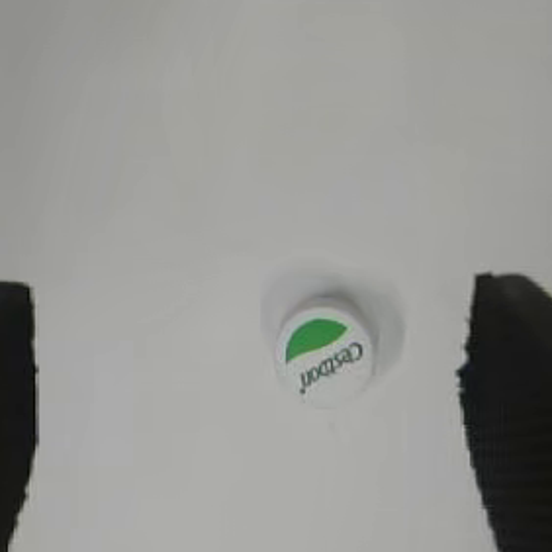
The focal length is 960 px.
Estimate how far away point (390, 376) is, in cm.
30.1
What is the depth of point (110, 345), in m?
0.311
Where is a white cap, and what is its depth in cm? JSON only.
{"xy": [325, 349], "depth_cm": 29.3}
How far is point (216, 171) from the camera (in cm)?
30.5
